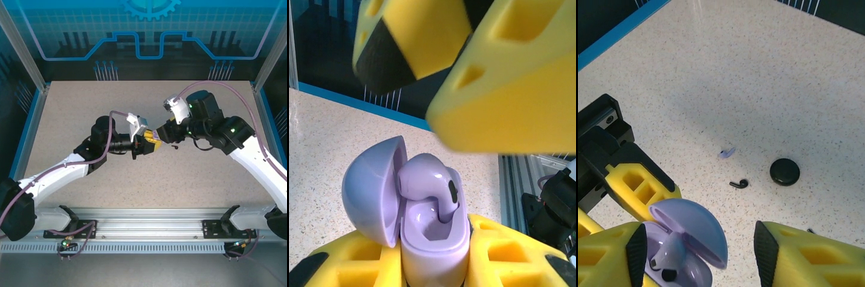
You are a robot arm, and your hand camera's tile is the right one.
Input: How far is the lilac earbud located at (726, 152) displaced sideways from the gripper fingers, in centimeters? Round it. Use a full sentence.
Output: The lateral move that lines the hand up with the lilac earbud located at (726, 152) is 5 centimeters to the right.
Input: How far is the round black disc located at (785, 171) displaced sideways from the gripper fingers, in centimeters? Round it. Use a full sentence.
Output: The lateral move that lines the hand up with the round black disc located at (785, 171) is 15 centimeters to the right.
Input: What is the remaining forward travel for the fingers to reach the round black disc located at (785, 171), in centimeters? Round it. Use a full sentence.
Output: The forward offset of the round black disc located at (785, 171) from the gripper's fingertips along the gripper's axis is 27 centimeters.
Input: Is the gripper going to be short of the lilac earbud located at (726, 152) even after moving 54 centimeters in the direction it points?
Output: nope
